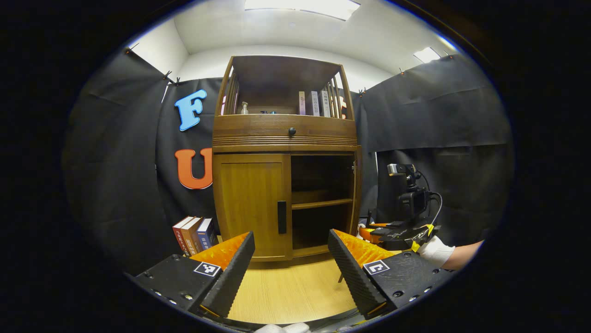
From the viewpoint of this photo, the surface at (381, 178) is one thousand thirty-two millimetres away.
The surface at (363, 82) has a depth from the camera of one thousand two hundred five millimetres.
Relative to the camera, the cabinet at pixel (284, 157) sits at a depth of four hundred eighty-six millimetres.
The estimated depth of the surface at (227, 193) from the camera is four hundred fifty-one millimetres.
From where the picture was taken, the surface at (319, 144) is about five hundred twelve millimetres away.
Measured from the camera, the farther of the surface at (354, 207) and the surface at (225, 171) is the surface at (354, 207).
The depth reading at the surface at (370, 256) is eighty-five millimetres.
